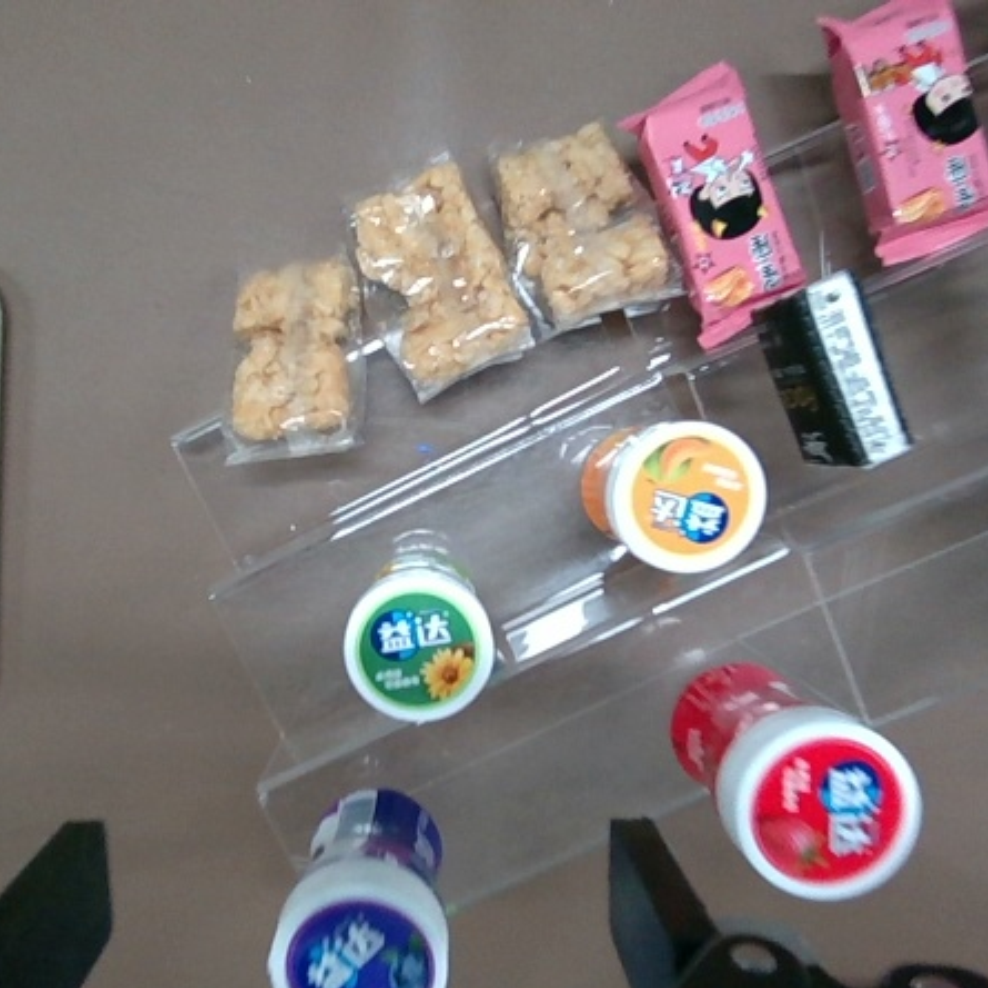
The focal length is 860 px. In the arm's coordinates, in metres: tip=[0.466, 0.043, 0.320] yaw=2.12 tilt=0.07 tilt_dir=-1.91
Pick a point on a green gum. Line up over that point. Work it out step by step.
Green gum: at (416, 644)
Spot straight below the gripper: (416, 649)
Offset right in the picture ≈ 0.000 m
Offset up in the picture ≈ 0.002 m
Picture right, in the arm's axes = (cos(yaw), sin(yaw)) = (cos(2.12), sin(2.12)) = (-0.522, 0.853)
Picture up, in the arm's axes = (-sin(yaw), cos(yaw)) = (-0.853, -0.522)
Move = offset right · picture right + offset up · picture up = 0.000 · (-0.522, 0.853) + 0.002 · (-0.853, -0.522) = (-0.002, -0.001) m
New position = tip + move = (0.466, 0.043) + (-0.002, -0.001) = (0.464, 0.042) m
Length of the move = √((-0.002)² + (-0.001)²) = 0.002 m
Lined up already (within 0.02 m)? 0.002 < 0.02, so yes
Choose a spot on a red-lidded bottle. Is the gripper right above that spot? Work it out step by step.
Red-lidded bottle: at (811, 795)
Spot straight below the gripper: (416, 649)
Offset right in the picture ≈ 0.118 m
Offset up in the picture ≈ -0.033 m
Picture right, in the arm's axes = (cos(yaw), sin(yaw)) = (cos(2.12), sin(2.12)) = (-0.522, 0.853)
Picture up, in the arm's axes = (-sin(yaw), cos(yaw)) = (-0.853, -0.522)
Move = offset right · picture right + offset up · picture up = 0.118 · (-0.522, 0.853) + (-0.033) · (-0.853, -0.522) = (-0.033, 0.118) m
New position = tip + move = (0.466, 0.043) + (-0.033, 0.118) = (0.433, 0.161) m
Length of the move = √((-0.033)² + 0.118²) = 0.123 m
Lined up (within 0.02 m)? 0.123 ≥ 0.02, so no
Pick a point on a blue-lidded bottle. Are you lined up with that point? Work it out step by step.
Blue-lidded bottle: at (360, 953)
Spot straight below the gripper: (416, 649)
Offset right in the picture ≈ -0.015 m
Offset up in the picture ≈ -0.079 m
Picture right, in the arm's axes = (cos(yaw), sin(yaw)) = (cos(2.12), sin(2.12)) = (-0.522, 0.853)
Picture up, in the arm's axes = (-sin(yaw), cos(yaw)) = (-0.853, -0.522)
Move = offset right · picture right + offset up · picture up = -0.015 · (-0.522, 0.853) + (-0.079) · (-0.853, -0.522) = (0.075, 0.028) m
New position = tip + move = (0.466, 0.043) + (0.075, 0.028) = (0.541, 0.071) m
Length of the move = √(0.075² + 0.028²) = 0.080 m
Lined up (within 0.02 m)? 0.080 ≥ 0.02, so no
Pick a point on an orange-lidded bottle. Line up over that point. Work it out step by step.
Orange-lidded bottle: at (682, 496)
Spot straight below the gripper: (416, 649)
Offset right in the picture ≈ 0.095 m
Offset up in the picture ≈ 0.054 m
Picture right, in the arm's axes = (cos(yaw), sin(yaw)) = (cos(2.12), sin(2.12)) = (-0.522, 0.853)
Picture up, in the arm's axes = (-sin(yaw), cos(yaw)) = (-0.853, -0.522)
Move = offset right · picture right + offset up · picture up = 0.095 · (-0.522, 0.853) + 0.054 · (-0.853, -0.522) = (-0.096, 0.053) m
New position = tip + move = (0.466, 0.043) + (-0.096, 0.053) = (0.370, 0.096) m
Length of the move = √((-0.096)² + 0.053²) = 0.110 m
Lined up already (within 0.02 m)? 0.110 ≥ 0.02, so no
